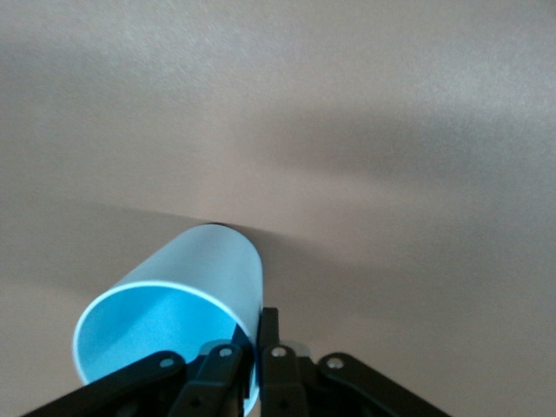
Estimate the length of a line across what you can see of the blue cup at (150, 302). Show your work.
Actual size ≈ 8.1 cm
Endpoints: (80, 317), (261, 280)
Size in the image = sqrt((261 - 80)^2 + (317 - 280)^2) = 185 px
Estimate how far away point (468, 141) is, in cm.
17.6
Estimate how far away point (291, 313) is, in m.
0.218
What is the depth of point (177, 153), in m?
0.186
